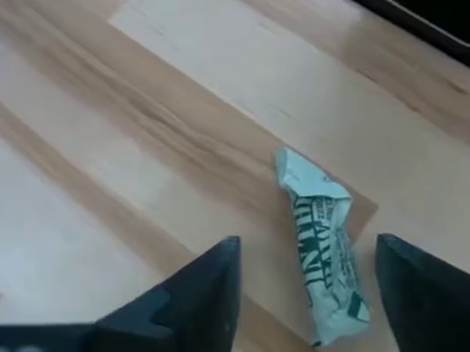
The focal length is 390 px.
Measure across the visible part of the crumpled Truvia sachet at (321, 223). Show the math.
Physical size ~ 5.0 cm
Endpoints: (307, 159), (347, 336)
Size in pixels = sqrt((347 - 307)**2 + (336 - 159)**2) = 181 px
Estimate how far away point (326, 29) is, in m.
0.129
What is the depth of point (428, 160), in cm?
11.6
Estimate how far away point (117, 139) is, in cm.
12.4
